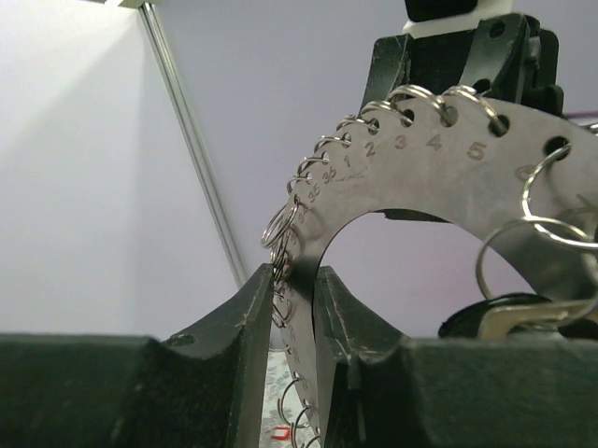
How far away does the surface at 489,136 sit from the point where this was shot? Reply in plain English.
93 mm.
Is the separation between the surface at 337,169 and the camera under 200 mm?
Yes
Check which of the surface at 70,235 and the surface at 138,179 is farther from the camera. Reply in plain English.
I'd go with the surface at 138,179.
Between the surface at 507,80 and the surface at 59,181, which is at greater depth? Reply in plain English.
The surface at 59,181 is the more distant one.
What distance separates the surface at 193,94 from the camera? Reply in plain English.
About 909 mm.
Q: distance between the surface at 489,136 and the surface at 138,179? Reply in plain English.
Roughly 815 mm in a straight line.
